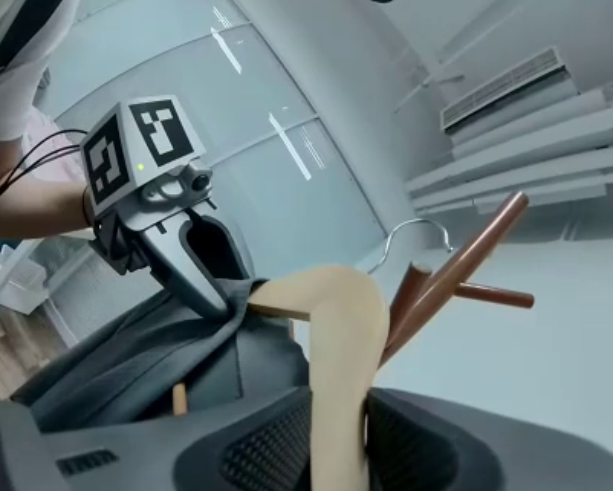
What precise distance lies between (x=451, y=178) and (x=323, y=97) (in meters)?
0.773

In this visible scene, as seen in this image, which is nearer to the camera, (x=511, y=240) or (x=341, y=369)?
(x=341, y=369)

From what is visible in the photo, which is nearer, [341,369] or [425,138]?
[341,369]

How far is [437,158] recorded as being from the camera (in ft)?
3.714

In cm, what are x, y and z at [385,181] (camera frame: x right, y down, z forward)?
(40.6, -34.4, 115.3)

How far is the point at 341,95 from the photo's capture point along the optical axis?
1.139m

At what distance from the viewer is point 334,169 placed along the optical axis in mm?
1156

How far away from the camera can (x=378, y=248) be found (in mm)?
1165

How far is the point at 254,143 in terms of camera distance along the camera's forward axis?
1132 millimetres

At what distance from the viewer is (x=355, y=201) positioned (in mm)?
1163

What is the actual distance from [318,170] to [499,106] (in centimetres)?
83.1

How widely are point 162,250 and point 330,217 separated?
3.421ft

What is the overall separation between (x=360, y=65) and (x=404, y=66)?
272 mm

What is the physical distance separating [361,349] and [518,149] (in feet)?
2.912

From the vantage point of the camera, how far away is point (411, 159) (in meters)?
1.157

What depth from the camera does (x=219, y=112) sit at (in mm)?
1130

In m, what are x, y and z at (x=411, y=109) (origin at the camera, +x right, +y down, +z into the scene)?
(0.565, -0.787, 1.145)

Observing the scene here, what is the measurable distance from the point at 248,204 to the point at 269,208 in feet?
0.347

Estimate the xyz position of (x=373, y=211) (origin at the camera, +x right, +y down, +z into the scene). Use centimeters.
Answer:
(34.5, -18.0, 116.6)

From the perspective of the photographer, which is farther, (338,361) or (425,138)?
(425,138)

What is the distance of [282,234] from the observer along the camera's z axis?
1136 mm

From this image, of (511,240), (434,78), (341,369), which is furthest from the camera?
(434,78)

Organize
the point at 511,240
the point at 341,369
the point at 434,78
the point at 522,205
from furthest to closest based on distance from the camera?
the point at 434,78, the point at 511,240, the point at 522,205, the point at 341,369
